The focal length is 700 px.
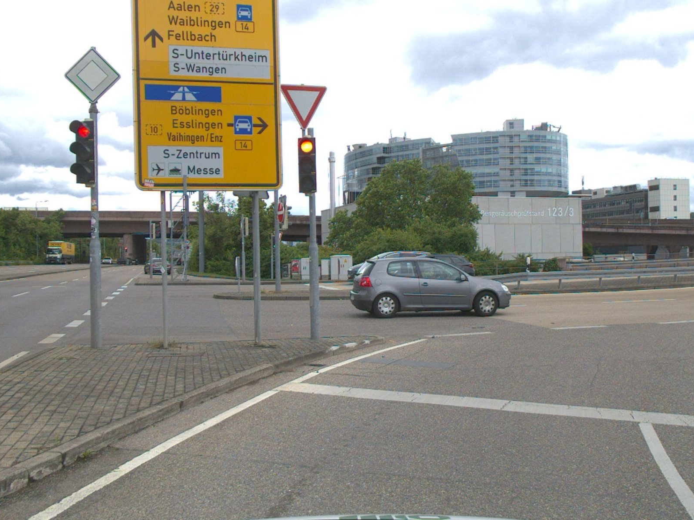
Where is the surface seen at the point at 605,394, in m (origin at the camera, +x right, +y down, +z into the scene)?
(2.85, 1.41, 7.68)

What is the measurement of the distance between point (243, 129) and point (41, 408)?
585 centimetres

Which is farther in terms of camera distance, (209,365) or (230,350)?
(230,350)

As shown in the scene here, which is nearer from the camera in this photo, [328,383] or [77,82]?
[328,383]

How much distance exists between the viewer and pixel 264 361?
9186mm

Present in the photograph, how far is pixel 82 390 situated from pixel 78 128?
15.0 feet

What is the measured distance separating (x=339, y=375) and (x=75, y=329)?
8.41 meters

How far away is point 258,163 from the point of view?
36.5ft

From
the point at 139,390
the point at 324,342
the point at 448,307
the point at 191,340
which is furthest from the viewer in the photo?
the point at 448,307

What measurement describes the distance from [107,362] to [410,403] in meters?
4.28

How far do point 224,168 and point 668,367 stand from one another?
7.02 metres

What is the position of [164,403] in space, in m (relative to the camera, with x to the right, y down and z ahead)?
(-1.71, 1.28, 6.61)

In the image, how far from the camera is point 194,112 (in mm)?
10928

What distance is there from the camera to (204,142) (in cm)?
1094

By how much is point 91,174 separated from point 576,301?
1652cm

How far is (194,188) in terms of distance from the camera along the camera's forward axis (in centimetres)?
1092

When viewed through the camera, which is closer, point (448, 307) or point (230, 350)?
point (230, 350)

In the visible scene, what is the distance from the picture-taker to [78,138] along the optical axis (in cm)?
1047

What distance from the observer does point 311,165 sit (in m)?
11.8

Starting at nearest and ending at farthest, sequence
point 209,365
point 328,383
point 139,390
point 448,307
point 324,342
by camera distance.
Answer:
point 139,390, point 328,383, point 209,365, point 324,342, point 448,307

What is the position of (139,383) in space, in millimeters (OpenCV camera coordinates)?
(-2238, 1266, 7586)

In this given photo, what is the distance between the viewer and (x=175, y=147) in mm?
10850

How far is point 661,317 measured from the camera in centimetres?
1703
